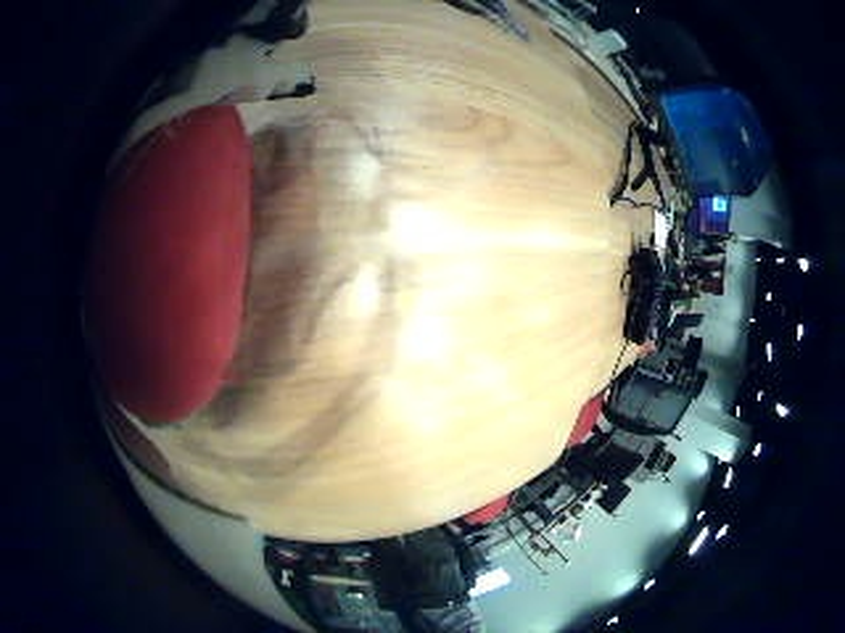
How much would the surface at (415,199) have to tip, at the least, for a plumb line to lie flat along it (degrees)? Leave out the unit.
90
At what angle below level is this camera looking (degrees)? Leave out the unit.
66
